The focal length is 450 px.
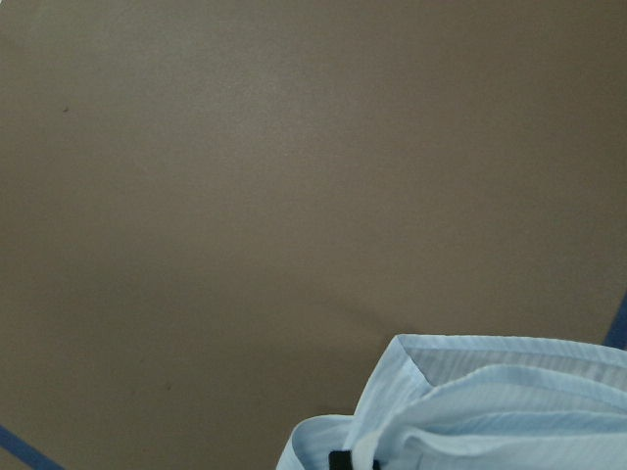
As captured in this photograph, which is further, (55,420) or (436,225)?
(55,420)

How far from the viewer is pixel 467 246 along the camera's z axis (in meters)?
0.227

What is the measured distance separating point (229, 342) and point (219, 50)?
16.6cm

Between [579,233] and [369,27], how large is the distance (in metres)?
0.152

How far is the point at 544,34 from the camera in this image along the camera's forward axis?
230mm

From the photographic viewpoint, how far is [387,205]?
0.236 m

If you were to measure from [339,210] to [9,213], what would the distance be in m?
0.203

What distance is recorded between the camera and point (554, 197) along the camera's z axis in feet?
0.727

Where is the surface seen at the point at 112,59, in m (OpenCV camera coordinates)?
(-0.123, -0.106, 0.275)

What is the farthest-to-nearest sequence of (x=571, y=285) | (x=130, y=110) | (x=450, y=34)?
(x=130, y=110) → (x=450, y=34) → (x=571, y=285)

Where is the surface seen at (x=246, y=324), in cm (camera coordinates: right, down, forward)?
(-3.7, 4.9, 24.2)

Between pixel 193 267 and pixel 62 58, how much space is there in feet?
0.523

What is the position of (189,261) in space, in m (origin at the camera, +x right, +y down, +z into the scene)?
(-0.070, 0.016, 0.252)

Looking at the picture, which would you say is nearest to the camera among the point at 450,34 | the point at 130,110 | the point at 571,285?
the point at 571,285

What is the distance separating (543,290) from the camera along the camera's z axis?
0.712 ft

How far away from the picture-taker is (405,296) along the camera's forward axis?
23.0cm

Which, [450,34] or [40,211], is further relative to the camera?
[40,211]

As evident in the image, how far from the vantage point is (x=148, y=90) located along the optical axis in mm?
268

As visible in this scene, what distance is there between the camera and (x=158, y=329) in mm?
251

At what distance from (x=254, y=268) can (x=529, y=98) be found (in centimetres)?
16.7

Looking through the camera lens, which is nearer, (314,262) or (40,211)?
(314,262)

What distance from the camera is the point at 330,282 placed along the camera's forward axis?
0.237m

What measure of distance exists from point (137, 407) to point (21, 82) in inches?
8.39
